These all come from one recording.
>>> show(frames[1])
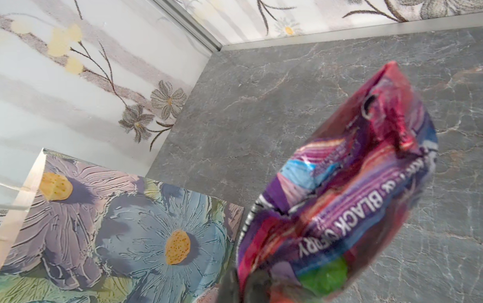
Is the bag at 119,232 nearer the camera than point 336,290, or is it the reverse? point 336,290
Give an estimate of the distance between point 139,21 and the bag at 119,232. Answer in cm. around 59 cm
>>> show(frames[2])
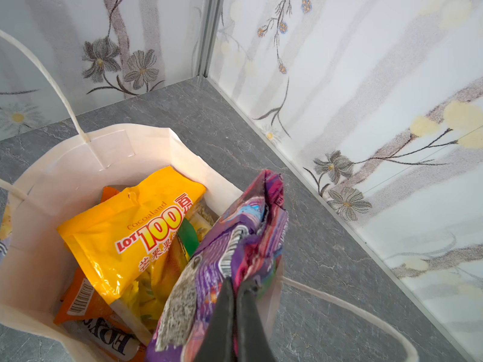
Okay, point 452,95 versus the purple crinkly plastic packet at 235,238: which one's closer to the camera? the purple crinkly plastic packet at 235,238
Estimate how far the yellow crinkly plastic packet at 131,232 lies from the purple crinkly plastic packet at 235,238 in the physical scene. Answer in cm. around 13 cm
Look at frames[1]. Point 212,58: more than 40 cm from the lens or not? yes
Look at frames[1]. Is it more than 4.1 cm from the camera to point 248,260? yes
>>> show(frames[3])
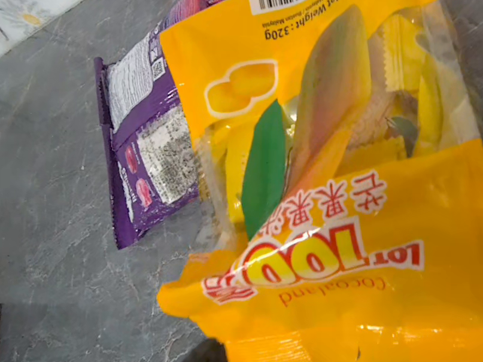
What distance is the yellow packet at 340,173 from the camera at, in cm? around 12 cm
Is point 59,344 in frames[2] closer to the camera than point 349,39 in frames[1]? yes
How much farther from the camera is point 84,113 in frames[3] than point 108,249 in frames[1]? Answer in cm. 18 cm
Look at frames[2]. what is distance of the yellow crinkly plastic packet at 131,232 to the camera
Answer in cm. around 18 cm
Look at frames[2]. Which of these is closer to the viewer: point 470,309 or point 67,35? point 67,35
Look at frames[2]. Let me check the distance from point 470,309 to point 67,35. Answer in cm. around 103 cm
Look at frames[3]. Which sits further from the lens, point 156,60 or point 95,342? point 95,342
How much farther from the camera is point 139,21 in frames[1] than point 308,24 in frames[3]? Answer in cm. 52 cm
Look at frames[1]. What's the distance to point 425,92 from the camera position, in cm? around 30 cm
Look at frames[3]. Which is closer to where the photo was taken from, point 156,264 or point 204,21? point 204,21
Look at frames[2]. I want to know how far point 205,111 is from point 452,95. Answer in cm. around 53 cm
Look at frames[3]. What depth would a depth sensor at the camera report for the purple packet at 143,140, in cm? around 30 cm
